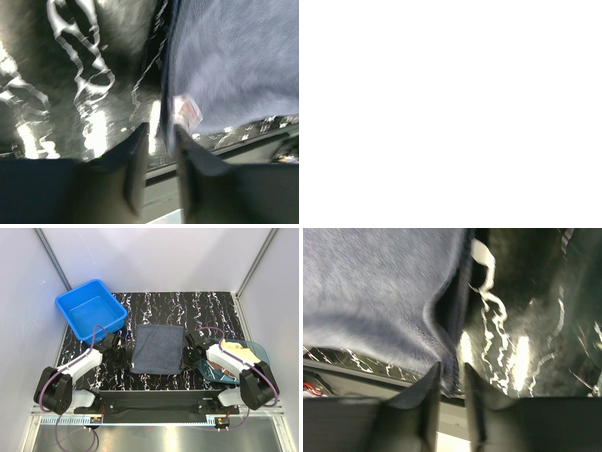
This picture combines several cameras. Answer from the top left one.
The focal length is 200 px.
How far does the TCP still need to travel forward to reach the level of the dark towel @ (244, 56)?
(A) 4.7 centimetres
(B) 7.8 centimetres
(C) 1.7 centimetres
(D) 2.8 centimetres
B
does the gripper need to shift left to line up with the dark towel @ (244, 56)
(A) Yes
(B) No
B
